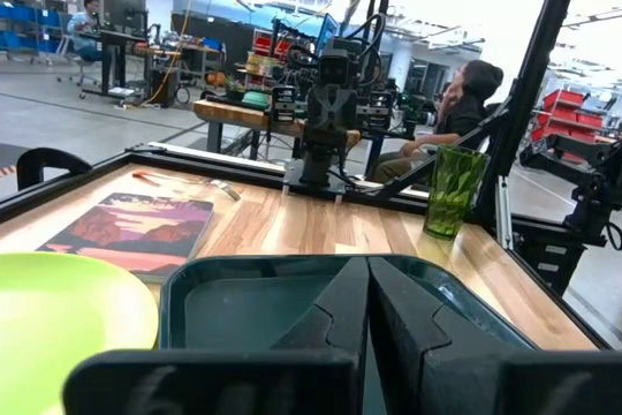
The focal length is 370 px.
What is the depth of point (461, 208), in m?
0.675
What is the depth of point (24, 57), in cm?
499.3
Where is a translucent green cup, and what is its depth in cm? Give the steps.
Location: (461, 166)
Edges: (445, 237), (463, 149)
Span in the image = √((463 - 445)² + (237 - 149)²) = 90 px
True span ≈ 16.2 cm
Distance = focal length · true span / span in the image = 370 · 16.2 / 90 = 66.6 cm
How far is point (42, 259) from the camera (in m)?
0.367
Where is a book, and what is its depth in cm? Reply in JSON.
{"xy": [138, 231], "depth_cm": 47.7}
